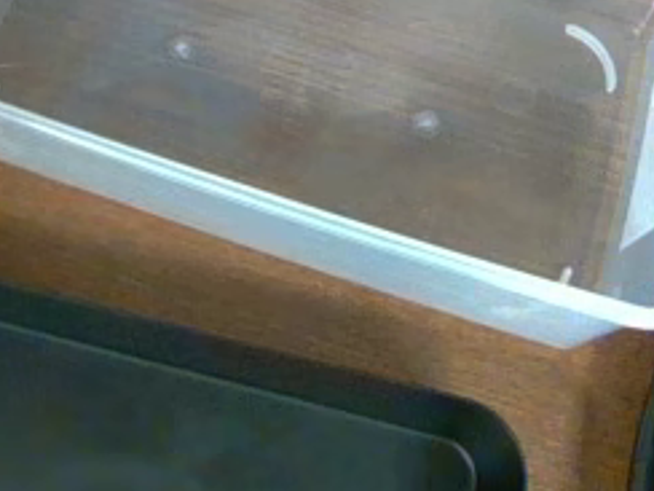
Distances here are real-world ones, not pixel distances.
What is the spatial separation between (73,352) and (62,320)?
1.5cm

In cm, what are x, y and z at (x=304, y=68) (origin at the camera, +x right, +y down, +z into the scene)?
(-1.1, -8.2, 40.0)

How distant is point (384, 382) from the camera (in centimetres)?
32.9

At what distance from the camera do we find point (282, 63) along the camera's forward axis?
0.400 metres

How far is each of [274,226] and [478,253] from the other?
0.108 metres

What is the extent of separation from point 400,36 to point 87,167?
0.166 metres

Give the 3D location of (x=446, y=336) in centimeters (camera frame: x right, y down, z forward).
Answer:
(4.8, 3.7, 36.2)

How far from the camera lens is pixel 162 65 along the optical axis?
0.398 metres

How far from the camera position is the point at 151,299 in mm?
363

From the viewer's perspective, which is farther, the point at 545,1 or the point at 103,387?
the point at 545,1

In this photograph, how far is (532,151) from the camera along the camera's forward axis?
1.278ft

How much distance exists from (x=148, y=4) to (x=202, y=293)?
14.6 cm

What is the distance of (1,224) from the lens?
372 millimetres

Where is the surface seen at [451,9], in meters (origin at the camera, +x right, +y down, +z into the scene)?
(0.060, -0.113, 0.411)

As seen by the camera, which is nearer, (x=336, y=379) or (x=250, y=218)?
(x=250, y=218)

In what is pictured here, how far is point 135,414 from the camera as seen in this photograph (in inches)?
13.61

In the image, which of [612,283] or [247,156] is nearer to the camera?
[612,283]

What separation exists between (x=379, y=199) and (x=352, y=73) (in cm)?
6.3

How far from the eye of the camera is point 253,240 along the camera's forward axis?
0.357m

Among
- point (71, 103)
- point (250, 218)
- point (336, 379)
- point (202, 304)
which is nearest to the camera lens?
point (250, 218)

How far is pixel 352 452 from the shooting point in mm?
344

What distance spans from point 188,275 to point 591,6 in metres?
0.227

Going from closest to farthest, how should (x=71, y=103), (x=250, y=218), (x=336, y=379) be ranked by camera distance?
1. (x=250, y=218)
2. (x=336, y=379)
3. (x=71, y=103)
